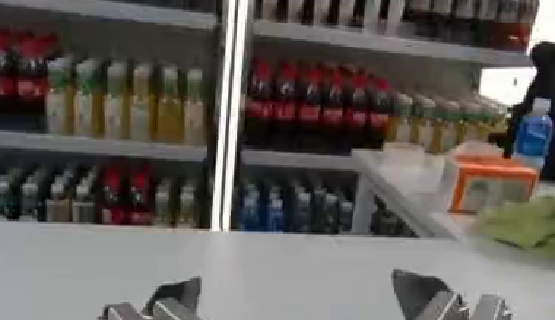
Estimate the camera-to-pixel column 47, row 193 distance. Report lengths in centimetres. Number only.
140
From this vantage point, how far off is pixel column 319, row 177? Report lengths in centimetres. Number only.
163
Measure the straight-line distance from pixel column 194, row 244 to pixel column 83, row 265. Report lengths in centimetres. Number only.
13
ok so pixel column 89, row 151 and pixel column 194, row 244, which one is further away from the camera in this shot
pixel column 89, row 151
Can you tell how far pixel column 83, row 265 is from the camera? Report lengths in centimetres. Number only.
52
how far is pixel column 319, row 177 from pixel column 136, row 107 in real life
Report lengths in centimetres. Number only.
64
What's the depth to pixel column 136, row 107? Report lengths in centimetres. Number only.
133
